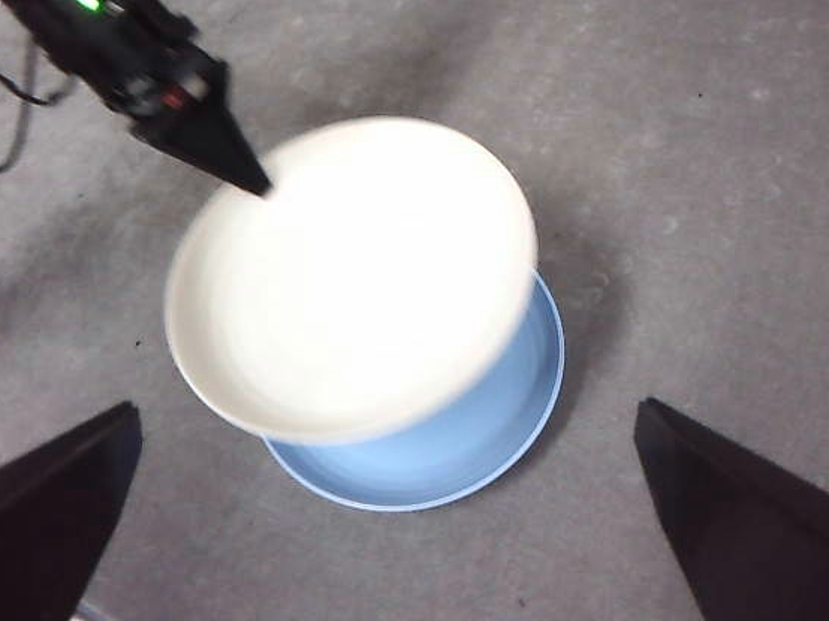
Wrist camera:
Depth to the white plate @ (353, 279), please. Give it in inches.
14.9 inches.

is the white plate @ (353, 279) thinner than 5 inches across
no

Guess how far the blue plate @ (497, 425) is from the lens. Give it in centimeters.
It's roughly 40.4 centimeters from the lens.

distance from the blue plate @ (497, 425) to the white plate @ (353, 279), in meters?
Somewhere around 0.125 meters.

